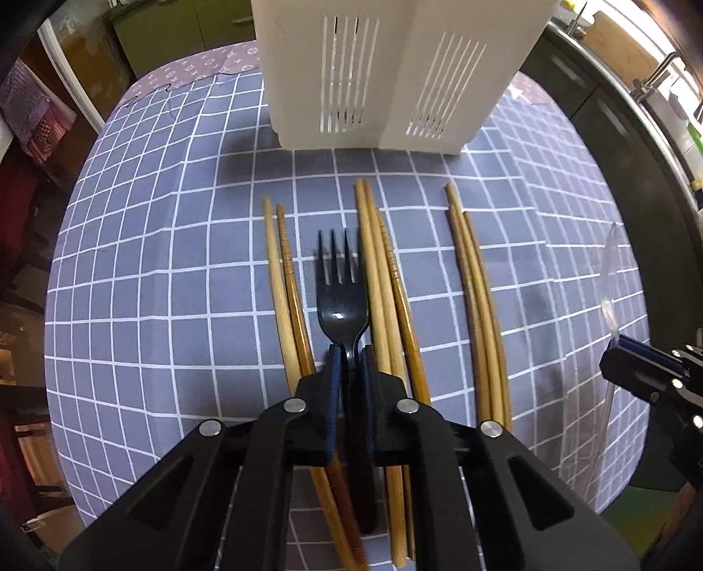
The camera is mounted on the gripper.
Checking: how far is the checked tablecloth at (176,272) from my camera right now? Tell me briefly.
Estimated at 5.3 in.
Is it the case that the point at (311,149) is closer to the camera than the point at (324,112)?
no
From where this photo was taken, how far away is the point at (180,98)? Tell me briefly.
Roughly 6.9 in.
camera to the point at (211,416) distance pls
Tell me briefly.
The depth is 4.6 in.
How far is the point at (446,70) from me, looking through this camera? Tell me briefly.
The point at (446,70) sits about 3.9 in away.
